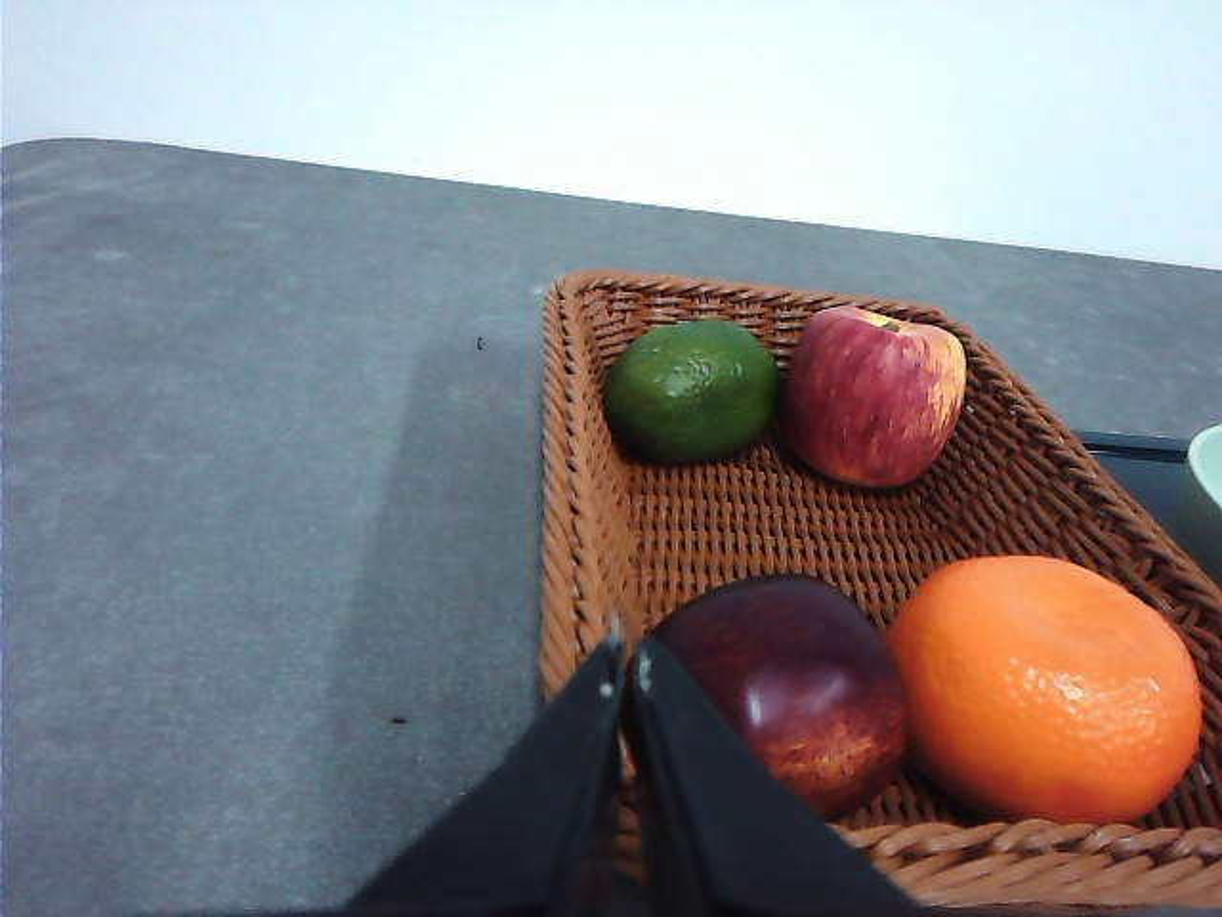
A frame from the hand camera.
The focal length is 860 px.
1. Check whether the green fruit seen at (692, 390) measures more than 10cm from side to side.
no
2. Okay, the plum versus the green fruit seen at (692, 390): which one's closer to the camera? Tell me briefly.
Looks like the plum.
3. What's the camera depth reading for the basket? Tell me briefly.
34.1cm from the camera.
4. Pick the farther one: the orange fruit seen at (1041, 684) or the red-yellow apple. Tell me briefly.
The red-yellow apple is the more distant one.
